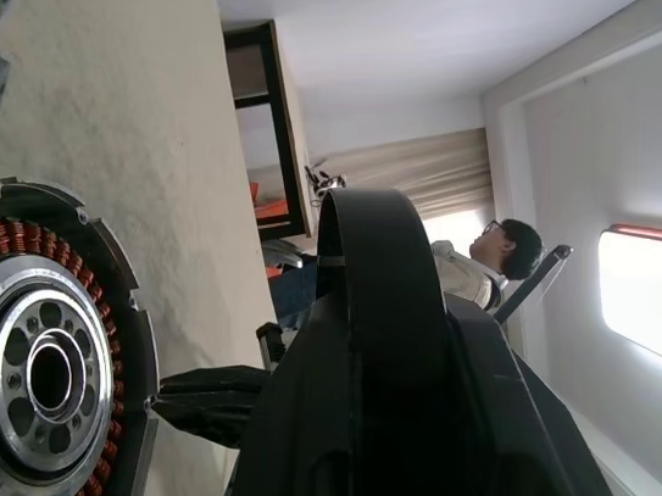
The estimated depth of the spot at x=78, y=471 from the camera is 140mm.
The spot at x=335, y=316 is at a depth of 80mm.
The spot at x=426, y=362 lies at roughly 73mm from the camera.
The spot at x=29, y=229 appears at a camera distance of 139mm.
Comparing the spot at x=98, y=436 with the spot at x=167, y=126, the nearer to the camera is the spot at x=98, y=436.
